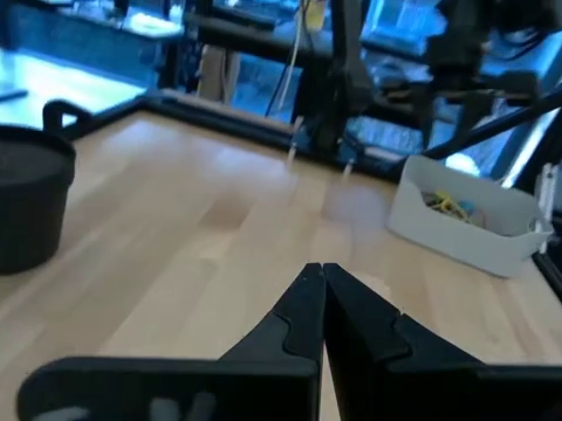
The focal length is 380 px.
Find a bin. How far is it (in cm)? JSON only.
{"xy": [471, 228], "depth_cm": 48.6}
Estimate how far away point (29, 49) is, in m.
3.407
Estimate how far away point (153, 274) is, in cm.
36.6
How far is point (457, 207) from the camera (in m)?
0.545
